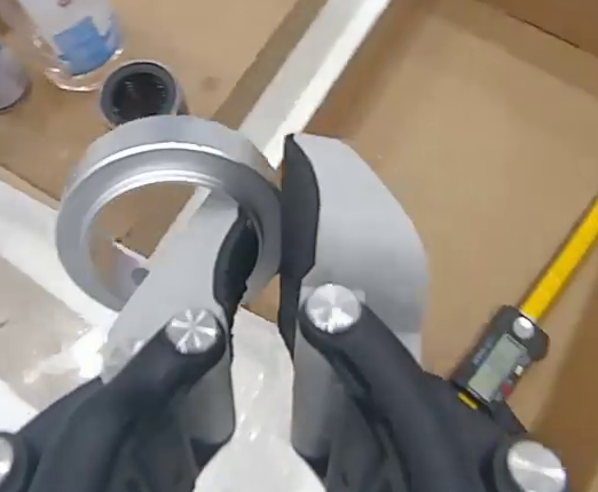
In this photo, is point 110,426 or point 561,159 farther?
point 561,159

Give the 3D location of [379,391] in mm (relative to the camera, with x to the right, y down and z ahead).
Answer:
(12, 21, 81)

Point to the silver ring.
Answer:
(84, 224)

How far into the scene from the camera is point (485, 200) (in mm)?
377

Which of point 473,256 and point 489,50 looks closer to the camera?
point 473,256

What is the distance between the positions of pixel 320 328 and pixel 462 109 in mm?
345

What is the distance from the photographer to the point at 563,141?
0.391 metres

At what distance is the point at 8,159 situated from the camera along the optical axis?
0.368 meters

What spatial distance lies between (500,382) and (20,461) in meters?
0.309

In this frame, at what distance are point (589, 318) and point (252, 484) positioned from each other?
23.0 centimetres

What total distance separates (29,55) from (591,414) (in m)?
0.436

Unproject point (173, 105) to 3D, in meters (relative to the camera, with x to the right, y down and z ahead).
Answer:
(-0.072, -0.081, 0.309)

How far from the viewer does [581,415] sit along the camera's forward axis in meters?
0.312

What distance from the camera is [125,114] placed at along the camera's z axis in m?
0.321

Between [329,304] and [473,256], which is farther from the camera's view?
[473,256]

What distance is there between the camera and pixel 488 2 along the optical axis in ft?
1.359

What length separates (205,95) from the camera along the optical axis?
386 millimetres

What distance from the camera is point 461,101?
0.396 metres
